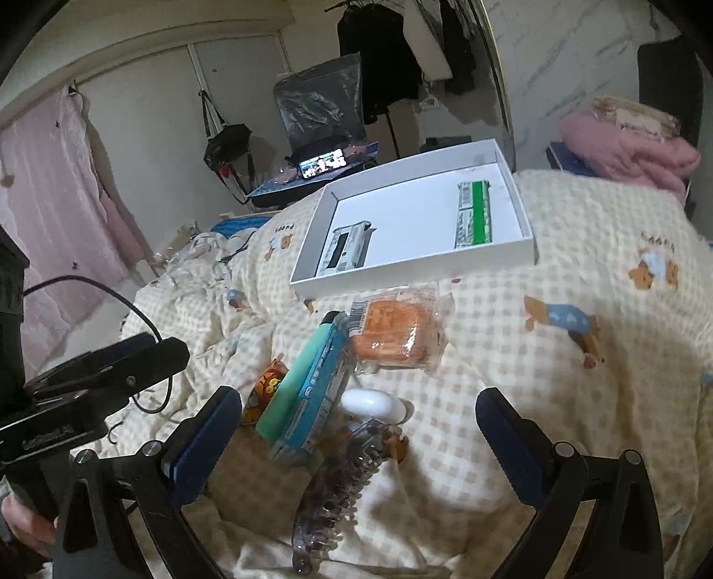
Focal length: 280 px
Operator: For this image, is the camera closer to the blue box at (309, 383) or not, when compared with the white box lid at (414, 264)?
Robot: yes
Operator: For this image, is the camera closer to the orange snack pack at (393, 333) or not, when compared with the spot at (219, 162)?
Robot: yes
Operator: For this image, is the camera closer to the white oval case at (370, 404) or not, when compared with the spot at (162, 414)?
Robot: yes
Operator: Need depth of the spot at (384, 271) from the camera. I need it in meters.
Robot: I'd estimate 0.274 meters.
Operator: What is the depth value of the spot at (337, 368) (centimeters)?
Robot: Its depth is about 23.3 centimeters.
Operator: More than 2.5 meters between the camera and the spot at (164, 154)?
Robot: no
